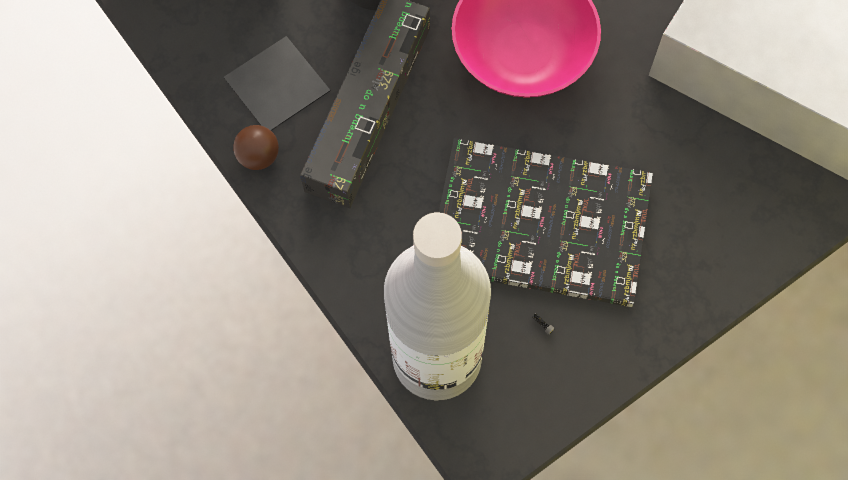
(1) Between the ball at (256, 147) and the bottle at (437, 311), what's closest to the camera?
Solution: the bottle
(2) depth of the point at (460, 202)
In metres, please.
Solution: 1.076 m
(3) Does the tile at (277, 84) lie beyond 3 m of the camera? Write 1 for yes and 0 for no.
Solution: 0
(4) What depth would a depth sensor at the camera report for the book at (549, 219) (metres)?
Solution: 1.070 m
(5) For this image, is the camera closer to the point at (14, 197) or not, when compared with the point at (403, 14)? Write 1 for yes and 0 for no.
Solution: 0
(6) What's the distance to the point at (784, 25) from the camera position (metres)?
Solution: 1.057 m
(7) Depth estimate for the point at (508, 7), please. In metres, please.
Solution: 1.145 m
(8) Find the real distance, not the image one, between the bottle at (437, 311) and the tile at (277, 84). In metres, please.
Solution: 0.383 m
